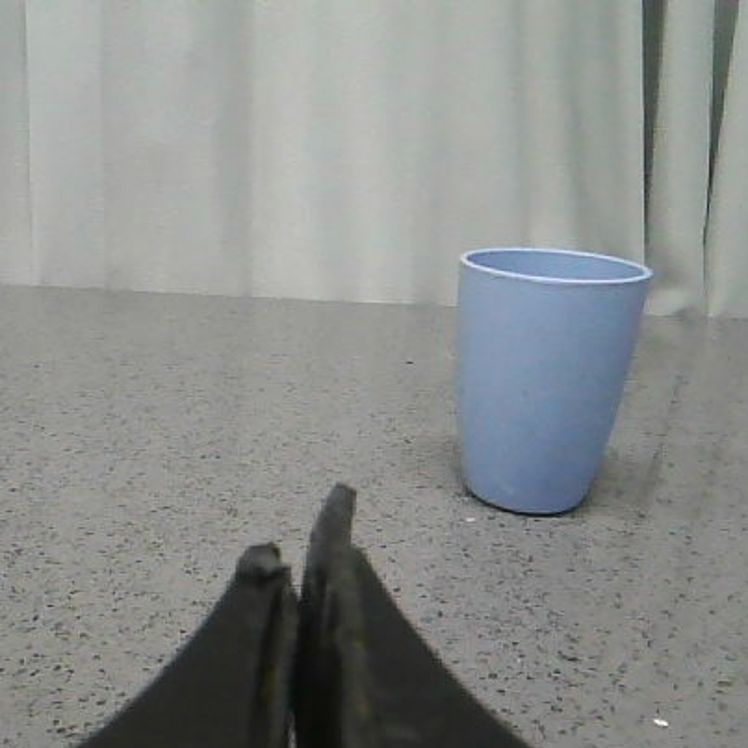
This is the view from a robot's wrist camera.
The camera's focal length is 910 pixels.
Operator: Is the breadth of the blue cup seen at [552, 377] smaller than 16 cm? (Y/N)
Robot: Y
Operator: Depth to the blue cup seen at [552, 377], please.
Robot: 36.5 cm
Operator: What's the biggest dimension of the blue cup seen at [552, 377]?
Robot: 12.4 cm
